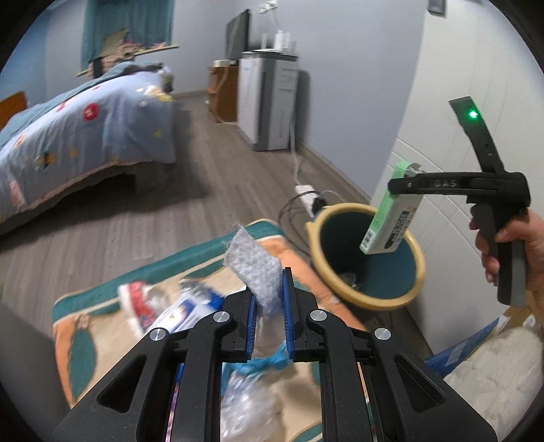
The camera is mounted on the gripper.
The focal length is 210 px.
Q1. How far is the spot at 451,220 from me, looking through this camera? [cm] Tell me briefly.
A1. 37.2 centimeters.

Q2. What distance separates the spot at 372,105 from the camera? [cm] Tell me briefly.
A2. About 66.7 centimeters from the camera.

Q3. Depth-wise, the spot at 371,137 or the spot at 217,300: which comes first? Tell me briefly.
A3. Going with the spot at 217,300.

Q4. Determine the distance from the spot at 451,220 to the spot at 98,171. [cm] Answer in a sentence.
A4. The distance is about 121.3 centimeters.

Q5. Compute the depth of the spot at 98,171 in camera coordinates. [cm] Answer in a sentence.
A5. That's 63.0 centimeters.

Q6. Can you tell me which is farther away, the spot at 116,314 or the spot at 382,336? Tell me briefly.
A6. The spot at 116,314.

